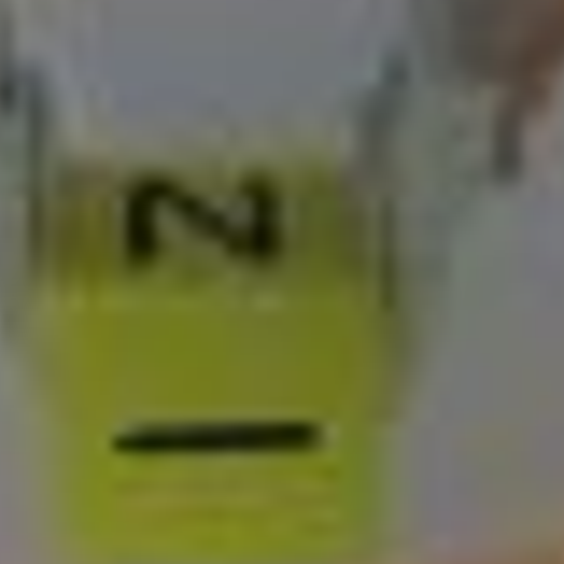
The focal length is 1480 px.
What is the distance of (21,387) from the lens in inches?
13.46

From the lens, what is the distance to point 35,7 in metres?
0.285

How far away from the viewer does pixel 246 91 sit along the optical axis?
0.311m

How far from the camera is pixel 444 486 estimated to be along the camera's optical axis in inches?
16.51

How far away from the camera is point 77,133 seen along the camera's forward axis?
30.5 cm

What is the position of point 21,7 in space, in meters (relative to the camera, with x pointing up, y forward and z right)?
(0.052, 0.284, -0.050)

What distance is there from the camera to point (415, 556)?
0.440 metres

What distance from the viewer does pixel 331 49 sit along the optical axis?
311mm

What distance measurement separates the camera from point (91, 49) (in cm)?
29.4

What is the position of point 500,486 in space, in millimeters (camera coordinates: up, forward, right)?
(-59, 428, 63)

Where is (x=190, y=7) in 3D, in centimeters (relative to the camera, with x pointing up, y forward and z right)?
(5.4, 29.5, -1.8)

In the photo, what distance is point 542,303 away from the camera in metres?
0.380
